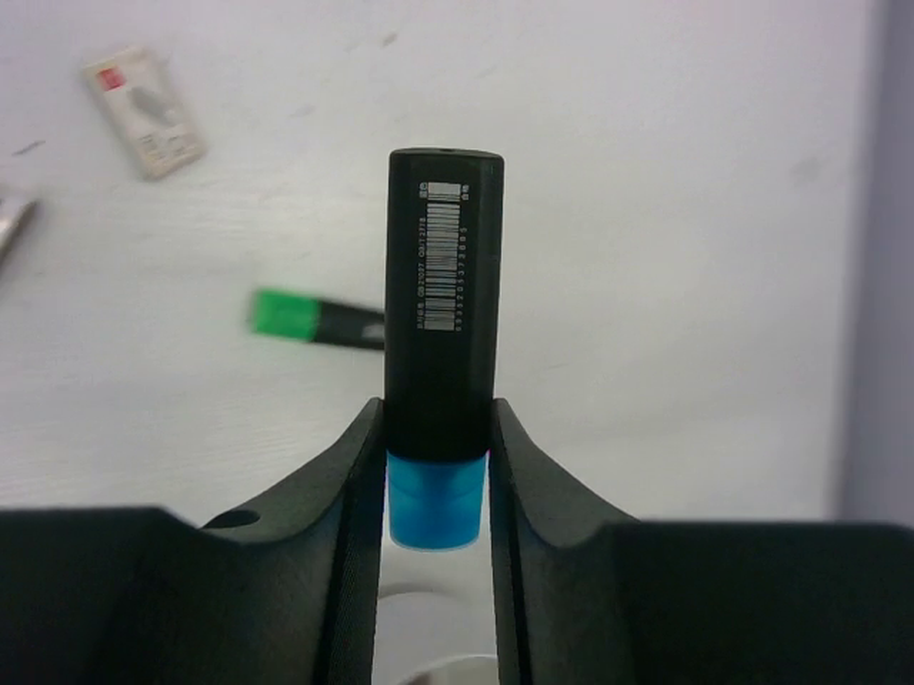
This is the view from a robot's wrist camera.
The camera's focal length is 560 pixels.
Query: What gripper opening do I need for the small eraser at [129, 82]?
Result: 3.4 cm
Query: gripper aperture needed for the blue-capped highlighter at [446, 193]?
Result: 2.6 cm
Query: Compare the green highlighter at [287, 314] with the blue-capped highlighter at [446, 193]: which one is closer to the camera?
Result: The blue-capped highlighter
